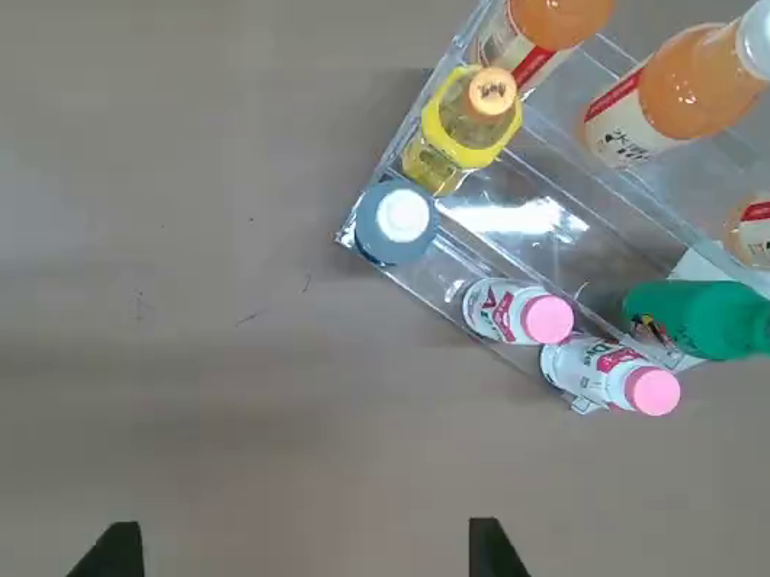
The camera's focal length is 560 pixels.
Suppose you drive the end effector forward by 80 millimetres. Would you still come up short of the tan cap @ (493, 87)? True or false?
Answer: True.
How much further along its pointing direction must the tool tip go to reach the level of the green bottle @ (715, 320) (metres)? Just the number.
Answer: 0.276
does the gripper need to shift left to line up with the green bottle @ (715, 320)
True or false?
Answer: False.
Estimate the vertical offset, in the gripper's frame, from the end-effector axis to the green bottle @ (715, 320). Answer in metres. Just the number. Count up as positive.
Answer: 0.028
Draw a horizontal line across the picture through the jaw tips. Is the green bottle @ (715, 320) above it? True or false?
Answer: True.
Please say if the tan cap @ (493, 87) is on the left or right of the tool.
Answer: right
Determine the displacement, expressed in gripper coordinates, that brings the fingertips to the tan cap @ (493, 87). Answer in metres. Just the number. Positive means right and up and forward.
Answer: 0.097, 0.174, 0.196
